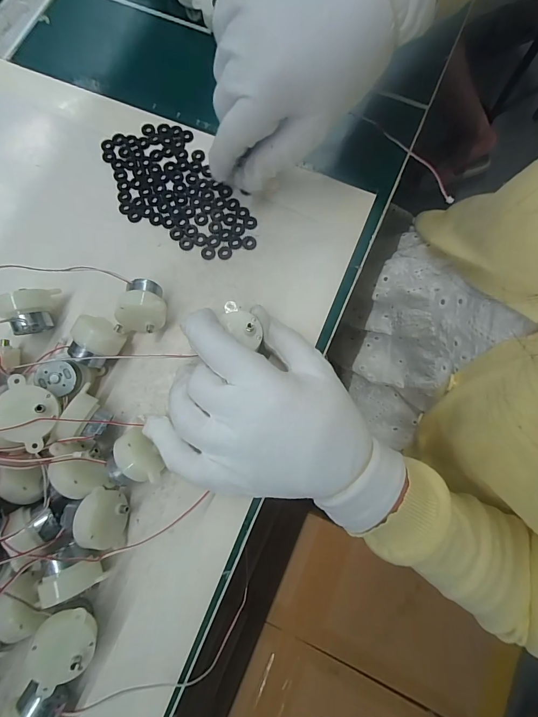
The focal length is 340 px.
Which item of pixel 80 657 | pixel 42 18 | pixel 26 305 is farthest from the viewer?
pixel 42 18

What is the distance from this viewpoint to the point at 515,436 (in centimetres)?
19.7

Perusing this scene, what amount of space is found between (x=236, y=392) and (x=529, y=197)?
20.4 cm

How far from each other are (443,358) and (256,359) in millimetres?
163

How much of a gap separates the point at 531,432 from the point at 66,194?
1.171ft

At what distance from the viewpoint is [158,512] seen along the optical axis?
0.729ft

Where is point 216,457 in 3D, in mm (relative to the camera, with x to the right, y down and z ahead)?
(-31, 58, 199)

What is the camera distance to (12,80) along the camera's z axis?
29.2 cm

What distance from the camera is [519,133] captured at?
1.187m

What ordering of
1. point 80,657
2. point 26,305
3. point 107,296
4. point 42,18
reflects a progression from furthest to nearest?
1. point 42,18
2. point 107,296
3. point 26,305
4. point 80,657

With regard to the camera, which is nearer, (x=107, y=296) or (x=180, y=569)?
(x=180, y=569)

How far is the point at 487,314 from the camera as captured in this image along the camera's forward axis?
0.228 meters

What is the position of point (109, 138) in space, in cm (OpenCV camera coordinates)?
(-13.0, -17.9, 27.7)

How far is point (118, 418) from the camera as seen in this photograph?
23.5 cm

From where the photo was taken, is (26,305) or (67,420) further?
(26,305)

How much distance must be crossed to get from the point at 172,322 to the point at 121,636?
0.200 m

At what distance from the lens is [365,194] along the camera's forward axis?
0.269 meters

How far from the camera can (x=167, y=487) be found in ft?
0.738

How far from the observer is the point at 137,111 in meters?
0.282

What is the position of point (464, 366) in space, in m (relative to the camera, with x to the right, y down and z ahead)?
(0.141, 0.006, 0.245)

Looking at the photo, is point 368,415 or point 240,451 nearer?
point 240,451

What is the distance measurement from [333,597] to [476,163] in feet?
3.899

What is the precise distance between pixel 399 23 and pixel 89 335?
0.248 metres
